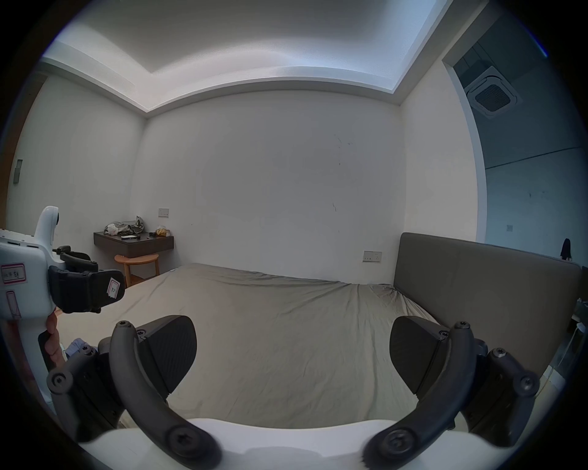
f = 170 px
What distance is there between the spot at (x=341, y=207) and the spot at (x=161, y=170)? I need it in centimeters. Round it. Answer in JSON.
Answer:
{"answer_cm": 203}
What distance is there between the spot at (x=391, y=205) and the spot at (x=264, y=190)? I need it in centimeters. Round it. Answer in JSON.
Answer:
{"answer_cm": 114}
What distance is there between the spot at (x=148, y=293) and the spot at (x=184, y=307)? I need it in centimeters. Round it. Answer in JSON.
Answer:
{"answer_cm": 31}
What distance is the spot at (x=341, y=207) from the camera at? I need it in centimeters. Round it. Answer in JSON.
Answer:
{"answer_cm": 144}
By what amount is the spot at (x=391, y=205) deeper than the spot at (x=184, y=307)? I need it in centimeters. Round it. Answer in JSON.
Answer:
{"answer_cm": 61}
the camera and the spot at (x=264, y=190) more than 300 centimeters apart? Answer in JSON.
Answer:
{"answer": false}
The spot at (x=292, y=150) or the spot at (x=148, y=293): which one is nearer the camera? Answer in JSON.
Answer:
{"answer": "spot at (x=148, y=293)"}
